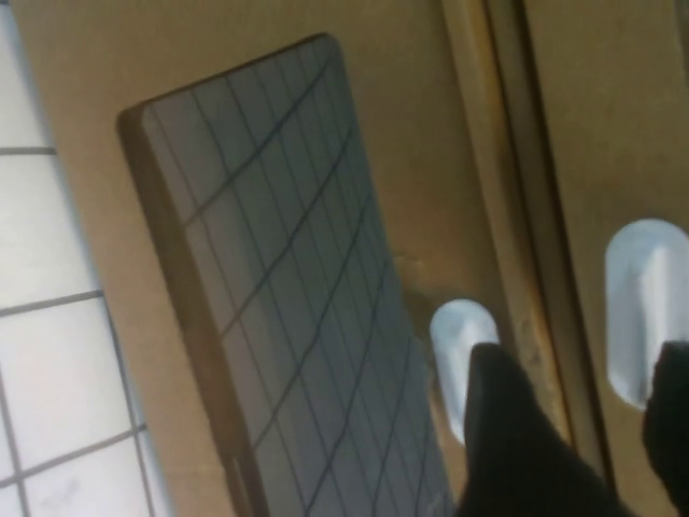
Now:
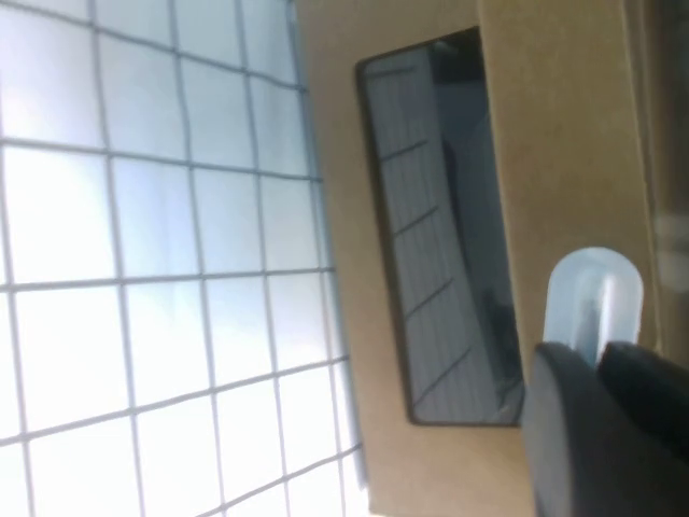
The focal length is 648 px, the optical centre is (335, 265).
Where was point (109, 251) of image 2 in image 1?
out of view
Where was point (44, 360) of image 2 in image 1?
out of view
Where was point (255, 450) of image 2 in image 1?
out of view
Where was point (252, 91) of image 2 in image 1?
out of view
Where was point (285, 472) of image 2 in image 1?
out of view
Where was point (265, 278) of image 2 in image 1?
out of view
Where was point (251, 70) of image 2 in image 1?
out of view
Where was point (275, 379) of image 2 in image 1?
out of view
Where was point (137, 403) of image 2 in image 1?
out of view
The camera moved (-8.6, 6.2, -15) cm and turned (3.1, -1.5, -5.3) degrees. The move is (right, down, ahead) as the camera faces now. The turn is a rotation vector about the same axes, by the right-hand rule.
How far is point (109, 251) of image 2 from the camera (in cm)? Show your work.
Same point in image 1: out of view, so can't triangulate
Estimated depth ≈ 24.6 cm
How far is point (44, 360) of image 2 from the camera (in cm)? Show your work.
Same point in image 1: out of view, so can't triangulate
Estimated depth ≈ 22.0 cm
